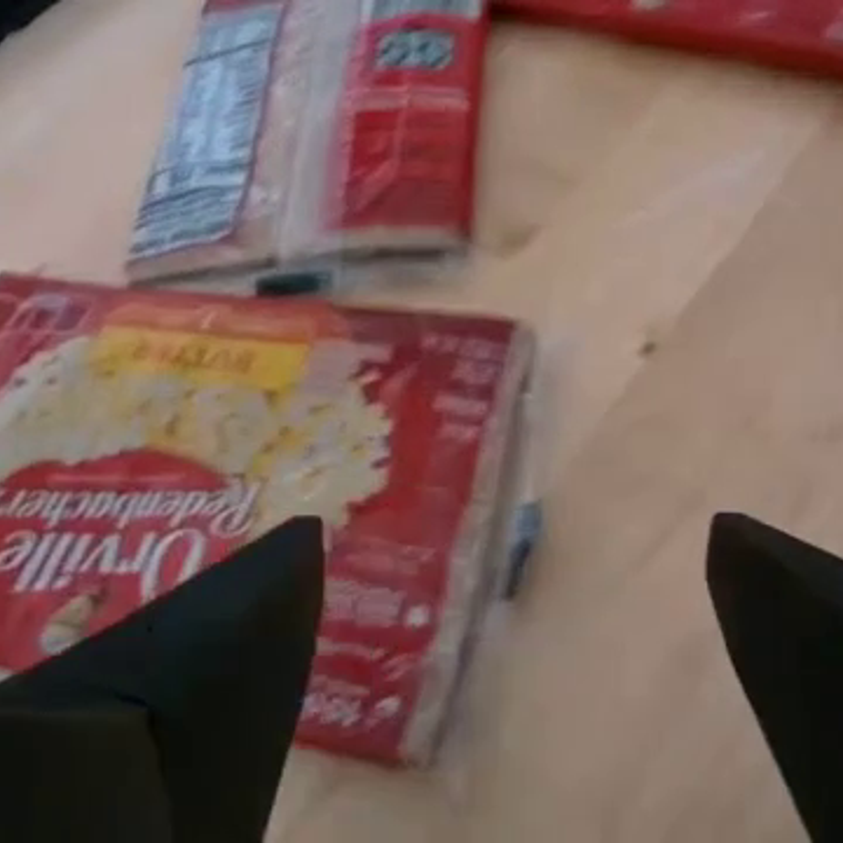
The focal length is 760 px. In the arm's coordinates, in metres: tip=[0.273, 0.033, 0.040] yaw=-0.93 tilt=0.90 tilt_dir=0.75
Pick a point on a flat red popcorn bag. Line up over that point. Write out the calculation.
Flat red popcorn bag: pixel (176, 497)
Spot straight below the gripper: (536, 655)
Offset right in the image ≈ -0.079 m
Offset up in the image ≈ 0.036 m
Image right, in the arm's axes = (cos(yaw), sin(yaw)) = (cos(-0.93), sin(-0.93)) = (0.598, -0.802)
Image up, in the arm's axes = (-sin(yaw), cos(yaw)) = (0.802, 0.598)
Move = offset right · image right + offset up · image up = -0.079 · (0.598, -0.802) + 0.036 · (0.802, 0.598) = (-0.018, 0.085) m
Goal = tip + move = (0.273, 0.033) + (-0.018, 0.085) = (0.255, 0.118) m
Length of the move = √((-0.018)² + 0.085²) = 0.087 m
Already lined up (within 0.02 m)? 0.087 ≥ 0.02, so no
